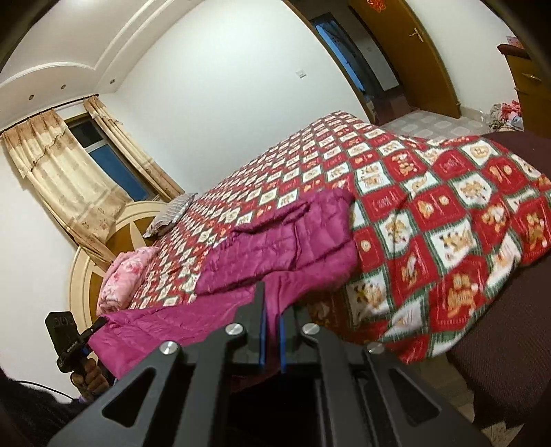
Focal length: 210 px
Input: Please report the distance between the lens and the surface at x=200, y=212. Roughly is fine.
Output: approximately 5 feet
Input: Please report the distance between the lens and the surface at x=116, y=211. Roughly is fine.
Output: approximately 5 feet
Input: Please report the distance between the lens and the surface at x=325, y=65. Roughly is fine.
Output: approximately 5 feet
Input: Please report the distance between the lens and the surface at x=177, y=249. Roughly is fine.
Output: approximately 4 feet
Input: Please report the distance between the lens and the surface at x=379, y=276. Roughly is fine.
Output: approximately 1 foot
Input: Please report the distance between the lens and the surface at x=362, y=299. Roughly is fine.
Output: approximately 1 foot
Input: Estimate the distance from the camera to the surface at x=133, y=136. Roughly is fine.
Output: approximately 6 feet
